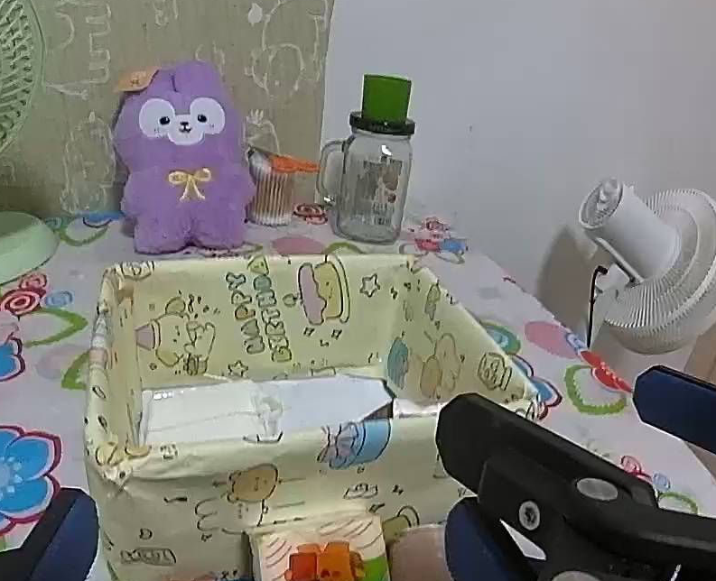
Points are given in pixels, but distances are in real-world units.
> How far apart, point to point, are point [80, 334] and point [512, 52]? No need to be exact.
Estimated: 69 cm.
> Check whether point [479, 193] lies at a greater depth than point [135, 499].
yep
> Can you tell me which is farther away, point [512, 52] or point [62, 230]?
It would be point [512, 52].
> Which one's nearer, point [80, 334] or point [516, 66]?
Point [80, 334], I think.
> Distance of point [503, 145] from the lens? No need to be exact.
Somewhere near 82 cm.
